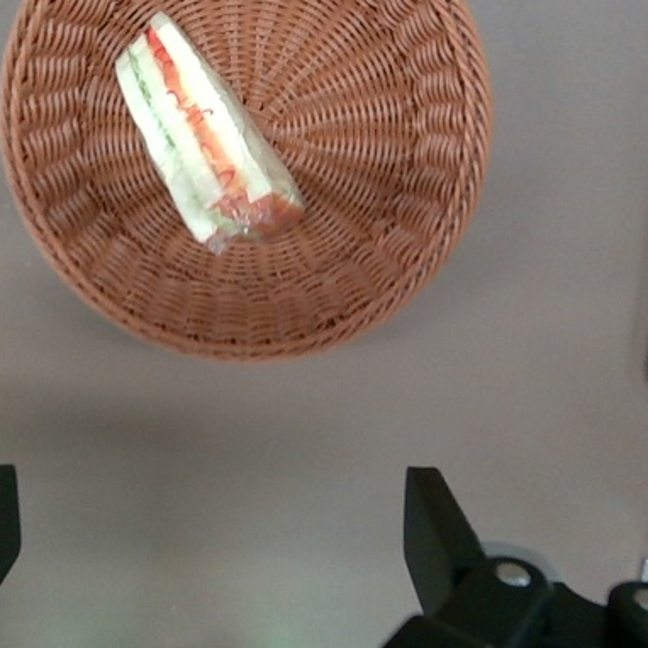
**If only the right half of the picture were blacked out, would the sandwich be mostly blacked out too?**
no

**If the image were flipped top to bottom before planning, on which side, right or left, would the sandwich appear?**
left

